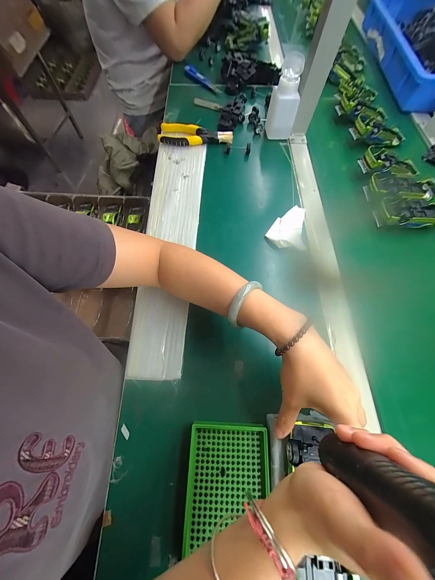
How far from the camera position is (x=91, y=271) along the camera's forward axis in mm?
224

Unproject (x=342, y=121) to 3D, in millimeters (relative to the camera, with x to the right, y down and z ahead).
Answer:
(313, -421, 533)

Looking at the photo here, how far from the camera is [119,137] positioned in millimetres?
778

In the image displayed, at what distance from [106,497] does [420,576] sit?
0.297 m

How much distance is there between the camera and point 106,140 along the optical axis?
2.394 ft

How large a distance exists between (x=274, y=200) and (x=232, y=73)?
0.441m

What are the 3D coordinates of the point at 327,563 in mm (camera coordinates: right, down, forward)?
(100, 249, 194)

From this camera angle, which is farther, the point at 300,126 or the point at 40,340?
the point at 300,126

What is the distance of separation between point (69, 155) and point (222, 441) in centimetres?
193.7

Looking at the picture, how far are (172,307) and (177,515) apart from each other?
24.3cm

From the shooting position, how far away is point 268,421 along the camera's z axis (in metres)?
0.273

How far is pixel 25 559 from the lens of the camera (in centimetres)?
13.6

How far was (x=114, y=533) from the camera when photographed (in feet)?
0.772

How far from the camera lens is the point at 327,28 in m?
0.349

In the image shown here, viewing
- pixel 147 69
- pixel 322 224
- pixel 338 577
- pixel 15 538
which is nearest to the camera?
pixel 15 538

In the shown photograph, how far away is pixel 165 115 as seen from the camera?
0.536m

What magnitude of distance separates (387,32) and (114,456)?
1186 mm

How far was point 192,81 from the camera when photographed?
23.72 inches

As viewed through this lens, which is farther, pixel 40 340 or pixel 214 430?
pixel 214 430

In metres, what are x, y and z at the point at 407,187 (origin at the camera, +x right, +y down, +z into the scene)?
(0.372, -0.201, 0.417)

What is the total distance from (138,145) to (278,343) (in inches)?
34.06

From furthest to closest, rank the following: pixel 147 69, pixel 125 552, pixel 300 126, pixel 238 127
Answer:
1. pixel 147 69
2. pixel 238 127
3. pixel 300 126
4. pixel 125 552
